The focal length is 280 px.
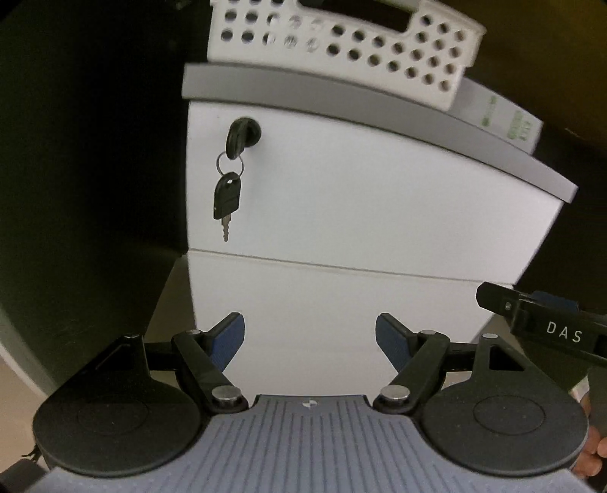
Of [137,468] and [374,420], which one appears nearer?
[137,468]

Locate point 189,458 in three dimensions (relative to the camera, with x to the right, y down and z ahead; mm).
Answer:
(-23, 40, 41)

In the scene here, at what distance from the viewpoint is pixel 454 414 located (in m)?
0.051

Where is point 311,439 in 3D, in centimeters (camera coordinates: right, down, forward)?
(0.0, 3.8, 4.9)

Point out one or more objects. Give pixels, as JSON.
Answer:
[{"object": "white perforated basket", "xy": [342, 46]}, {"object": "black key", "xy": [243, 137]}]

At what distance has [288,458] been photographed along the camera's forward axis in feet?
0.144

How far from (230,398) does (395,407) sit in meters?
0.039

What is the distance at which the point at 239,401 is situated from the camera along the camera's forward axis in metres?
0.062

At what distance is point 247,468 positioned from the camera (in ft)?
0.133

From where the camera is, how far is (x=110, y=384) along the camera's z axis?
0.184 ft

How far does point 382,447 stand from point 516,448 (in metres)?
0.030

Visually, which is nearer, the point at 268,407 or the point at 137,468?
the point at 137,468

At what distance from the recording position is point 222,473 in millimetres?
39

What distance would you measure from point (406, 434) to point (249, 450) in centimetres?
3.2

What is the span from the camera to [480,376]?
2.49 inches

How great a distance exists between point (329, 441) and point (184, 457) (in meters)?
0.029

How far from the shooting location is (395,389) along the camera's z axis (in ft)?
0.205
